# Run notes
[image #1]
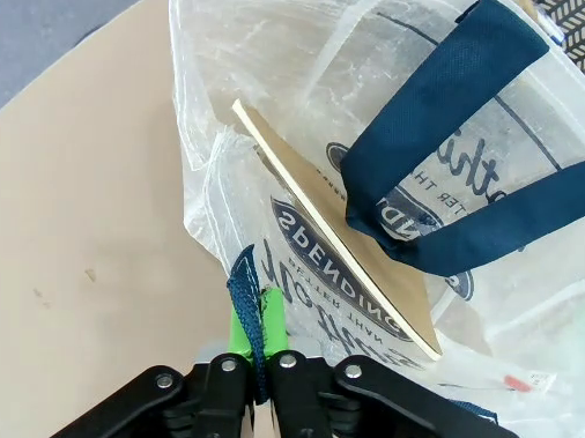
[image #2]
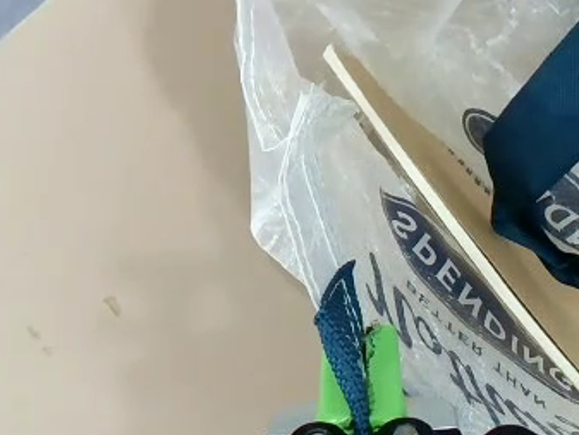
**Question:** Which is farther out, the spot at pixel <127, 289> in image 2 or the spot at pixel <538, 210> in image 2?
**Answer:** The spot at pixel <127, 289> in image 2.

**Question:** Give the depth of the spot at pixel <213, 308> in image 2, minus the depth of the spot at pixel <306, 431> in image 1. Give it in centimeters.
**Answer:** 28.4 cm.

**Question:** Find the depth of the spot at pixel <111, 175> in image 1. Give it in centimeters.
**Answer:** 34.6 cm.

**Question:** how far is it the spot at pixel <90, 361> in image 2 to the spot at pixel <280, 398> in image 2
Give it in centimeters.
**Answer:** 11.9 cm.

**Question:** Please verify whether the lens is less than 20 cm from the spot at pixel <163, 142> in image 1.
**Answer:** No.

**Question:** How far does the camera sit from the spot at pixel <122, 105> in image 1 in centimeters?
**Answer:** 35.0 cm.

